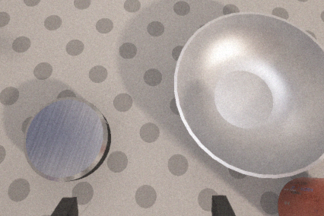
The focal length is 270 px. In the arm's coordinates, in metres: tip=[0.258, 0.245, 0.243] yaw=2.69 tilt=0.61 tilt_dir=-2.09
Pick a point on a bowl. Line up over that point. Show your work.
Bowl: at (259, 94)
Where the gripper would land if lowered vertically: (146, 187)
Offset right in the image ≈ 0.136 m
Offset up in the image ≈ 0.102 m
Image right, in the arm's axes = (cos(yaw), sin(yaw)) = (cos(2.69), sin(2.69)) = (-0.900, 0.436)
Image up, in the arm's axes = (-sin(yaw), cos(yaw)) = (-0.436, -0.900)
Move = offset right * image right + offset up * image up = 0.136 * (-0.900, 0.436) + 0.102 * (-0.436, -0.900) = (-0.167, -0.033) m
New position = tip + move = (0.258, 0.245) + (-0.167, -0.033) = (0.091, 0.212) m
Distance to move = sqrt((-0.167)^2 + (-0.033)^2) = 0.170 m
Lined up before moving (within 0.02 m)? 0.170 >= 0.02, so no
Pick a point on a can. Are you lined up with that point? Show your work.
Can: at (67, 140)
Where the gripper would land if lowered vertically: (146, 187)
Offset right in the image ≈ -0.079 m
Offset up in the image ≈ 0.047 m
Image right, in the arm's axes = (cos(yaw), sin(yaw)) = (cos(2.69), sin(2.69)) = (-0.900, 0.436)
Image up, in the arm's axes = (-sin(yaw), cos(yaw)) = (-0.436, -0.900)
Move = offset right * image right + offset up * image up = -0.079 * (-0.900, 0.436) + 0.047 * (-0.436, -0.900) = (0.051, -0.077) m
New position = tip + move = (0.258, 0.245) + (0.051, -0.077) = (0.309, 0.168) m
Distance to move = sqrt(0.051^2 + (-0.077)^2) = 0.092 m
Lined up (within 0.02 m)? 0.092 >= 0.02, so no
